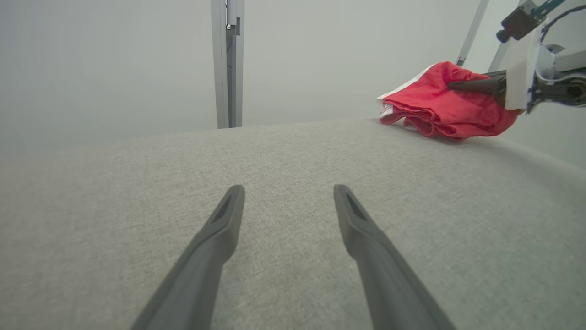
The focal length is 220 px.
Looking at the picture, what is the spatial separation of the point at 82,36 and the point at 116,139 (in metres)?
0.197

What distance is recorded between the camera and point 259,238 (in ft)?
0.418

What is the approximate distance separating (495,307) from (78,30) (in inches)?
24.56

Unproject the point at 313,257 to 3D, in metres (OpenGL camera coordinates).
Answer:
(0.012, -0.044, -0.119)

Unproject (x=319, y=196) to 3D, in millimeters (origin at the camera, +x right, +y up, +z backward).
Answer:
(21, -16, -167)

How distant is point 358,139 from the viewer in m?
0.292

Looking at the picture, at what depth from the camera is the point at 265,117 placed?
0.645 metres

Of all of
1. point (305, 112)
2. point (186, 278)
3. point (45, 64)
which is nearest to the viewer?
point (186, 278)

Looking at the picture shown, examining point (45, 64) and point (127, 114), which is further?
point (127, 114)

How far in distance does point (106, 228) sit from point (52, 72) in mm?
460

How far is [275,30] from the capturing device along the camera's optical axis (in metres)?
0.535

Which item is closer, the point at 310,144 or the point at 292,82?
the point at 310,144

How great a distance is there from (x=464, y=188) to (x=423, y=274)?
12.7 centimetres

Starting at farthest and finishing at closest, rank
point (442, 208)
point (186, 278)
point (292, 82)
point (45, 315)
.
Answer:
point (292, 82) → point (442, 208) → point (45, 315) → point (186, 278)

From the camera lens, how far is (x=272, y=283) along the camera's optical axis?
10.5 cm

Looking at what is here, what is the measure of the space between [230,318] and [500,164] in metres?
0.343

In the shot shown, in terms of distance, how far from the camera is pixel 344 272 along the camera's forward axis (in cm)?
11.4

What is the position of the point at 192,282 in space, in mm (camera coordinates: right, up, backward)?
(-27, -30, -61)

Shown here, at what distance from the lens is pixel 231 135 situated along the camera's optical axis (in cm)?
26.9

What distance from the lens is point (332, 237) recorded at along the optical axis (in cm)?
13.3

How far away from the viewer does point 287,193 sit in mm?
166

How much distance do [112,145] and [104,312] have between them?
7.63 inches

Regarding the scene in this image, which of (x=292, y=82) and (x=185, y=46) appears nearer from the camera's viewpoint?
(x=185, y=46)
